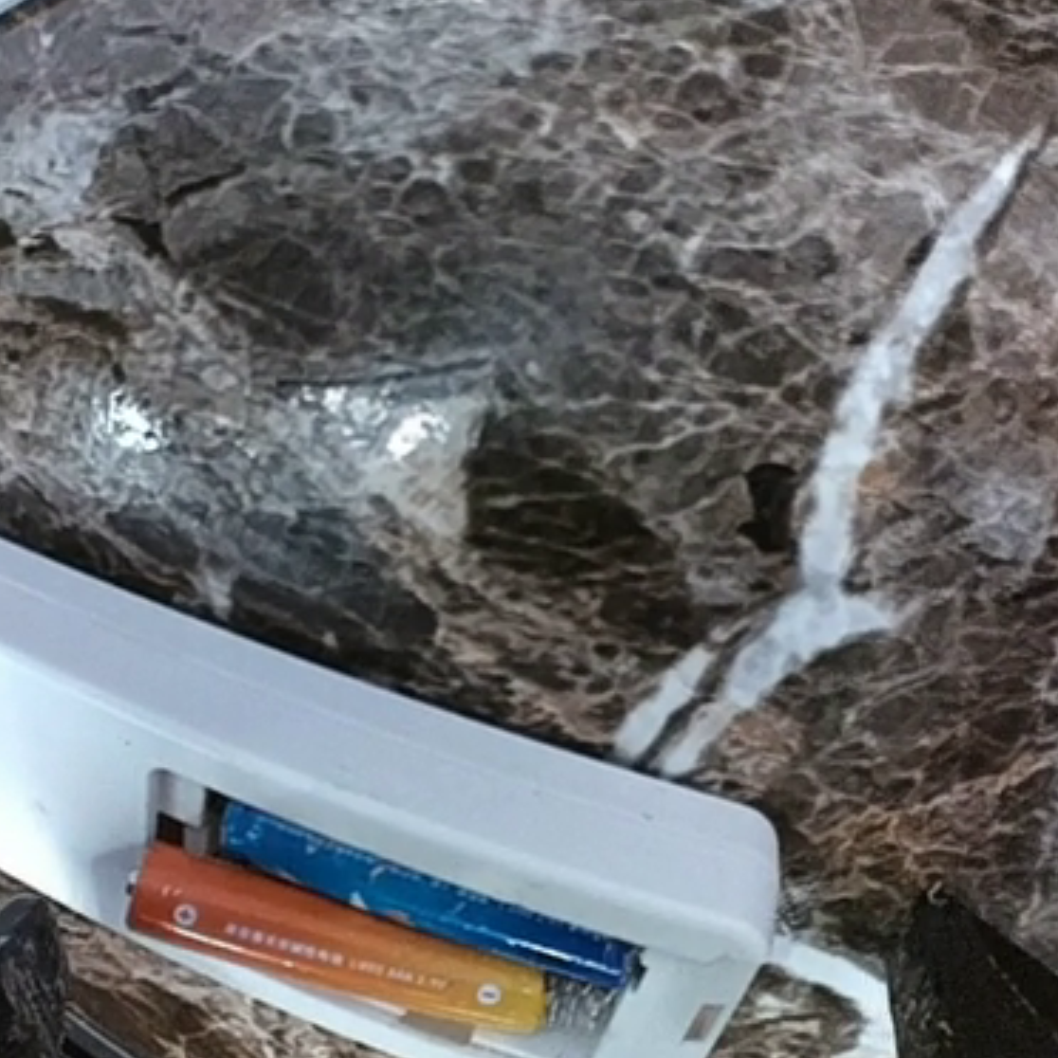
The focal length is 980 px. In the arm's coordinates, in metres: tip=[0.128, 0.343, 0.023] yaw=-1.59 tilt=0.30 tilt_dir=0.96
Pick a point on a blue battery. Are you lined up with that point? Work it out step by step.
Blue battery: pixel (268, 843)
Spot straight below the gripper: (477, 962)
Offset right in the picture ~ -0.019 m
Offset up in the picture ~ 0.017 m
Picture right, in the arm's axes = (cos(yaw), sin(yaw)) = (cos(-1.59), sin(-1.59)) = (-0.019, -1.000)
Picture up, in the arm's axes = (-sin(yaw), cos(yaw)) = (1.000, -0.019)
Move = offset right * picture right + offset up * picture up = -0.019 * (-0.019, -1.000) + 0.017 * (1.000, -0.019) = (0.017, 0.019) m
Goal = tip + move = (0.128, 0.343) + (0.017, 0.019) = (0.145, 0.362) m
Distance to move = sqrt(0.017**2 + 0.019**2) = 0.025 m
Lined up (within 0.02 m)? 0.025 >= 0.02, so no
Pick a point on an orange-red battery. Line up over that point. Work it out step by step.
Orange-red battery: pixel (206, 905)
Spot straight below the gripper: (477, 962)
Offset right in the picture ~ -0.025 m
Offset up in the picture ~ 0.011 m
Picture right, in the arm's axes = (cos(yaw), sin(yaw)) = (cos(-1.59), sin(-1.59)) = (-0.019, -1.000)
Picture up, in the arm's axes = (-sin(yaw), cos(yaw)) = (1.000, -0.019)
Move = offset right * picture right + offset up * picture up = -0.025 * (-0.019, -1.000) + 0.011 * (1.000, -0.019) = (0.011, 0.025) m
Goal = tip + move = (0.128, 0.343) + (0.011, 0.025) = (0.139, 0.368) m
Distance to move = sqrt(0.011**2 + 0.025**2) = 0.027 m
Already lined up (within 0.02 m)? 0.027 >= 0.02, so no
